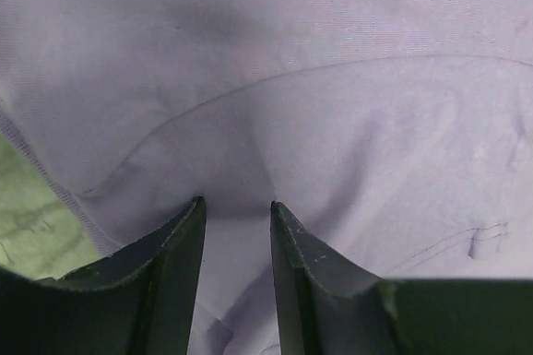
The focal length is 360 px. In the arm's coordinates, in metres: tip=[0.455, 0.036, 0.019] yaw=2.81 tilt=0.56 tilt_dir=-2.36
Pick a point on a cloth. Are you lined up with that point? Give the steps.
Cloth: pixel (357, 84)
Going straight down, the gripper lands at: (233, 203)
Gap right in the image ≈ 0.051 m
Gap up in the image ≈ 0.048 m
Image right, in the arm's axes = (cos(yaw), sin(yaw)) = (cos(2.81), sin(2.81)) = (-0.946, 0.326)
Image up, in the arm's axes = (-sin(yaw), cos(yaw)) = (-0.326, -0.946)
Move = gap right × image right + gap up × image up = 0.051 × (-0.946, 0.326) + 0.048 × (-0.326, -0.946) = (-0.064, -0.029) m
Goal = tip + move = (0.455, 0.036) + (-0.064, -0.029) = (0.391, 0.007) m
Distance to move = √((-0.064)² + (-0.029)²) = 0.070 m
Lined up (within 0.02 m)? 0.070 ≥ 0.02, so no
